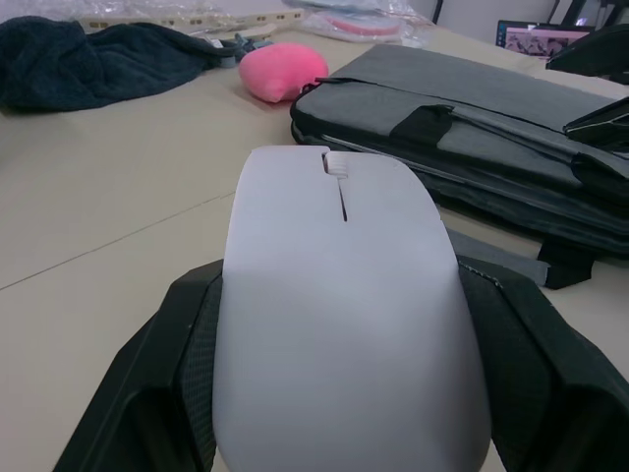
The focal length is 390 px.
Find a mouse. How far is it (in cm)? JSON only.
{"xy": [348, 366], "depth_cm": 6.9}
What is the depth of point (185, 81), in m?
0.476
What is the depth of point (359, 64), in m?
0.433
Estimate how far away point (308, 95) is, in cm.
37.0
